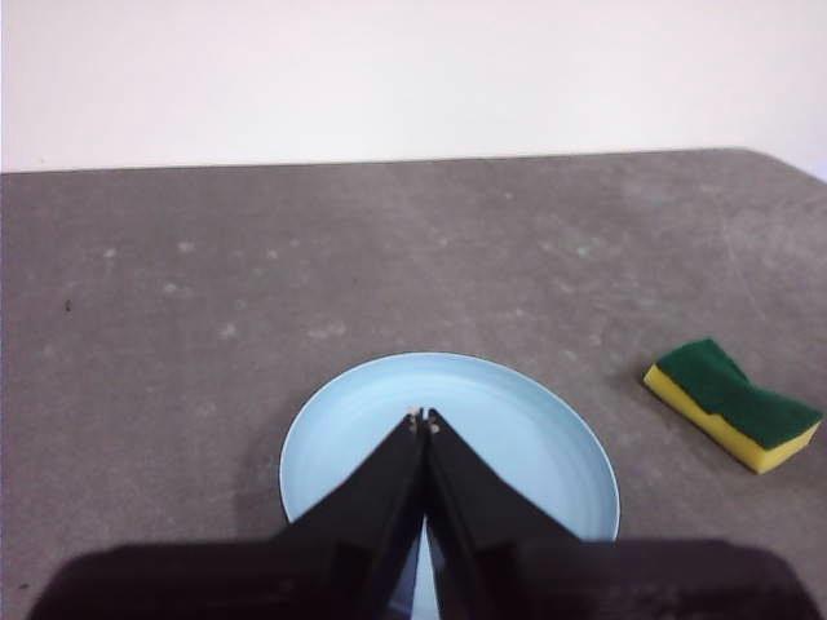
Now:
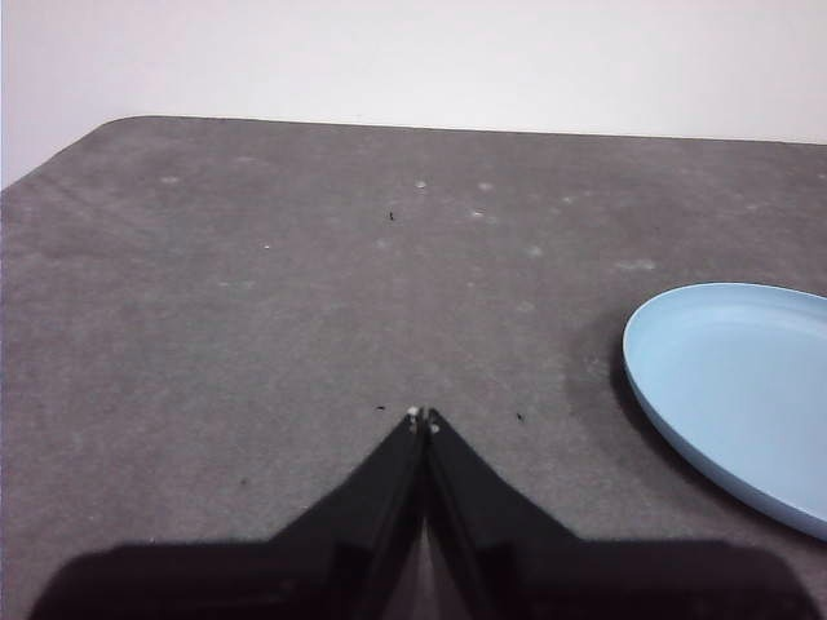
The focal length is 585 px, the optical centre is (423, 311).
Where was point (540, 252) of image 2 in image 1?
[234, 330]
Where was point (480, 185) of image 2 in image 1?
[179, 245]
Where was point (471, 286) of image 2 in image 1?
[150, 391]
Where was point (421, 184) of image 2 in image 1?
[110, 252]
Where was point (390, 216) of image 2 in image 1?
[66, 306]
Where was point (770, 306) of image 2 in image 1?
[430, 370]
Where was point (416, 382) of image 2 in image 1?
[69, 541]
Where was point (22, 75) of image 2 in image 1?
out of view
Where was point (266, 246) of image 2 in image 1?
out of view
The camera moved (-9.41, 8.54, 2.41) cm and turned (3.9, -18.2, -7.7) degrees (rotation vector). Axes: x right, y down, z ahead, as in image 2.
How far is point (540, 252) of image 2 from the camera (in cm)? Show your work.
Same point in image 1: (234, 330)
Lens distortion: small
With the camera's turn undone = (234, 330) rotated by (-3.9, 18.2, 7.7) degrees = (422, 356)
Shift in x = 422 − 540 = -118 px
Pixels from centre = 422 − 423 = -1 px
Depth = (focal length × move right − pixels from centre × move ahead) / shift = (585 × (-9.41) − (-1) × 2.41) / (-118) = (-5504.85 − (-2.41)) / (-118) = -5502.44 / (-118) = 46.6 cm
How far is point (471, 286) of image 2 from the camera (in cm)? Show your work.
Same point in image 1: (150, 391)
Lens distortion: small
With the camera's turn undone = (150, 391) rotated by (-3.9, 18.2, 7.7) degrees = (341, 400)
Shift in x = 341 − 471 = -130 px
Pixels from centre = 341 − 423 = -82 px
Depth = (focal length × move right − pixels from centre × move ahead) / shift = (585 × (-9.41) − (-82) × 2.41) / (-130) = (-5504.85 − (-197.62)) / (-130) = -5307.23 / (-130) = 40.8 cm
